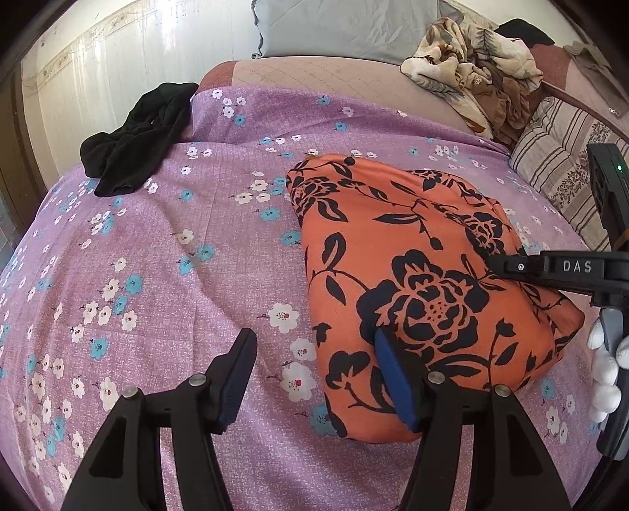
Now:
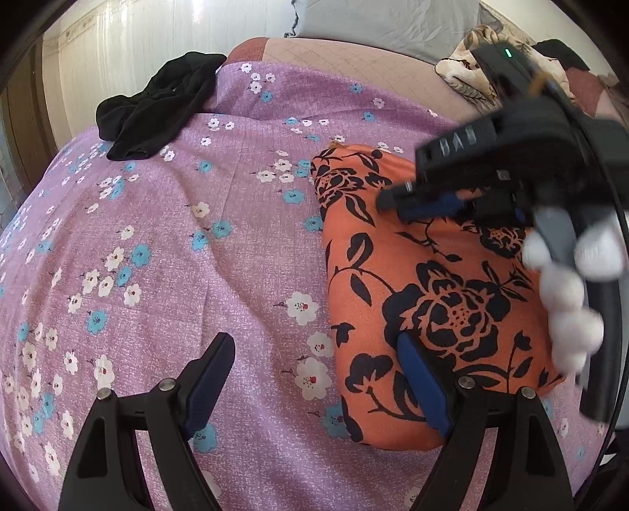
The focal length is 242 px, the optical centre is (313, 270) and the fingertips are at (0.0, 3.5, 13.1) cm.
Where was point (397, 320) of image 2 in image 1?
[372, 317]
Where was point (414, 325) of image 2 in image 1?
[391, 320]
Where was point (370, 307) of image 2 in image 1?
[344, 306]
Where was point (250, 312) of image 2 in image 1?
[235, 326]
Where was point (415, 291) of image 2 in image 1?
[390, 286]
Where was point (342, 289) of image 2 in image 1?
[318, 292]
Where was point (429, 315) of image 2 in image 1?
[406, 310]
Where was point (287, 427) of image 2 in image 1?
[275, 427]
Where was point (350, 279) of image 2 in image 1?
[325, 281]
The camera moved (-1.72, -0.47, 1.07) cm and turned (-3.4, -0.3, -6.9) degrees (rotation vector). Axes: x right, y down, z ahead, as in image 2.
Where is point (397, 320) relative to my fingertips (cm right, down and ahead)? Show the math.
Same point in image 1: (372, 317)
Lens distortion: too large to triangulate
Depth by eye ≈ 11.4 cm
Right of the camera ≈ 4.2 cm
Down from the camera ≈ 2.5 cm
From the fingertips = (right, down, depth) - fingertips = (4.2, 2.5, 11.4) - (0.0, 3.5, 13.1) = (4.2, -1.0, -1.7) cm
Between the fingers? maybe
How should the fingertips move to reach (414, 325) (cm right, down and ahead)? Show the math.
Same point in image 1: (391, 320)
Lens distortion: too large to triangulate
Depth by eye ≈ 11.1 cm
Right of the camera ≈ 5.1 cm
Down from the camera ≈ 2.8 cm
From the fingertips = (right, down, depth) - fingertips = (5.1, 2.8, 11.1) - (0.0, 3.5, 13.1) = (5.1, -0.7, -2.0) cm
Between the fingers? no
